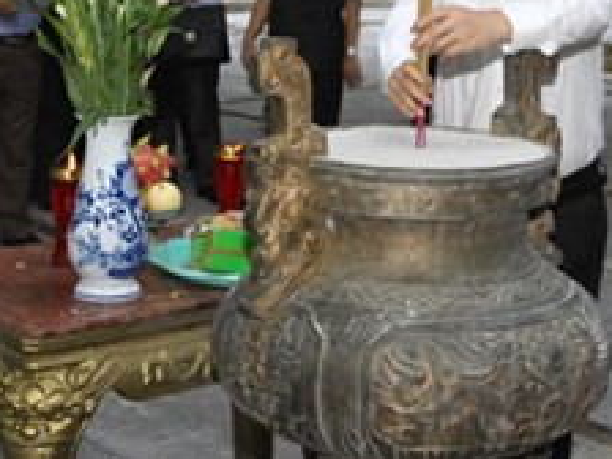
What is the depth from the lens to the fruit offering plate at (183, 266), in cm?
350.0
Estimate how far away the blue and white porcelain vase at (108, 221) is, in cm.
331.1
